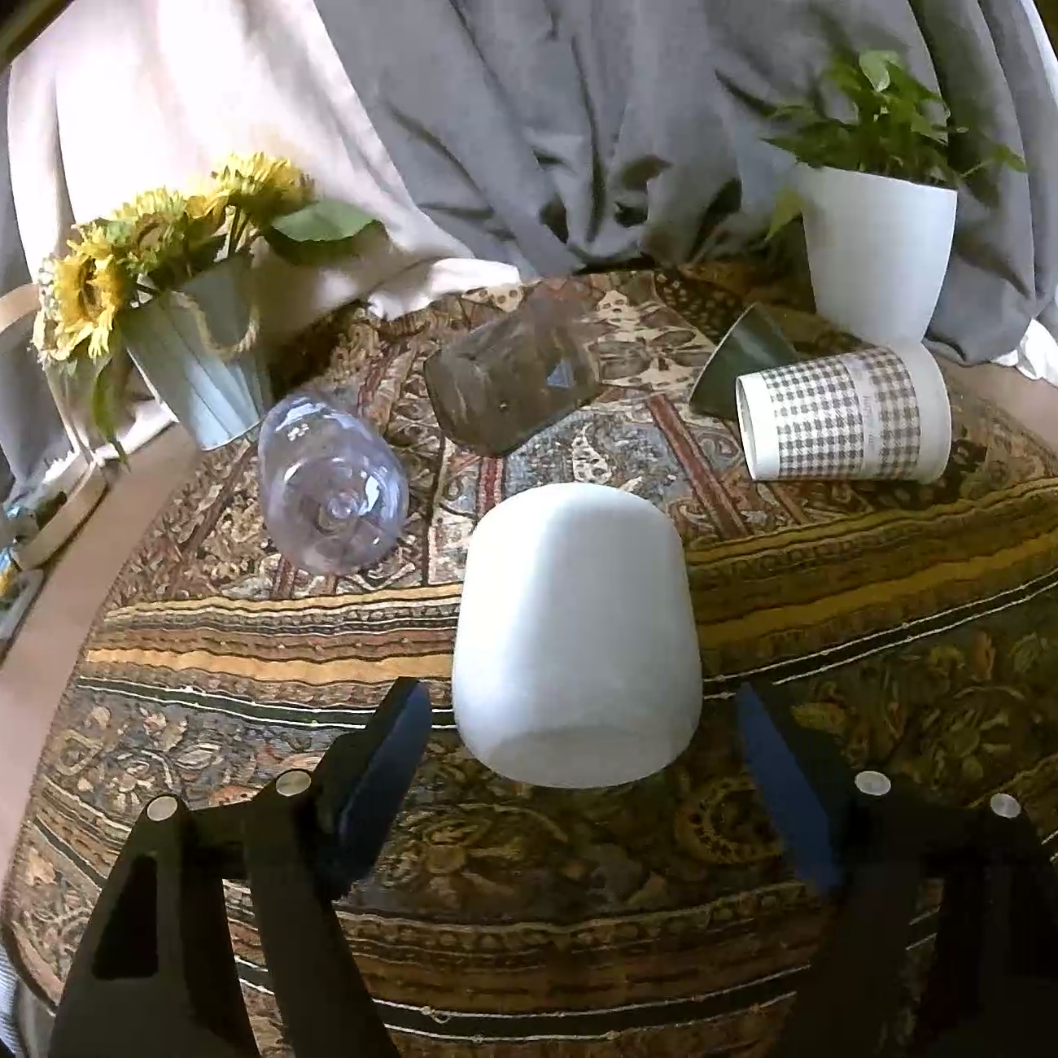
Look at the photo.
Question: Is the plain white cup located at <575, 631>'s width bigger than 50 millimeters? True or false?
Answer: True

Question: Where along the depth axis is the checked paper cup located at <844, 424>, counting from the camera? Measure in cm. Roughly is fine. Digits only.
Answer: 19

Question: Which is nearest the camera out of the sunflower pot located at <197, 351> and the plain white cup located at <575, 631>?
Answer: plain white cup

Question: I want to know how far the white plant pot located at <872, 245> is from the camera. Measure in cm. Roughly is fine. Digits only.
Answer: 28

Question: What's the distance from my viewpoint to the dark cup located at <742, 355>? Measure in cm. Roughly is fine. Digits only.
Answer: 23

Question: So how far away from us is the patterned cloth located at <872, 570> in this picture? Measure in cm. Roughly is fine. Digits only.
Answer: 18

